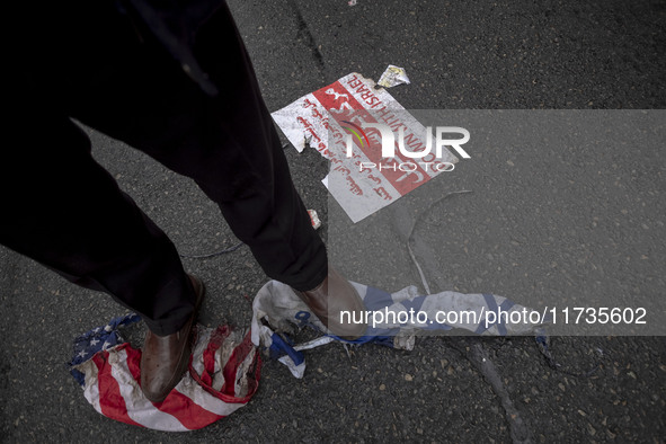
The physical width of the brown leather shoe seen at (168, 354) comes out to 10.3 cm.
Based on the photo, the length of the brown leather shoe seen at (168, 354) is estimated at 27.0 cm.
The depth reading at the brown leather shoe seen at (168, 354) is 103.3 cm.
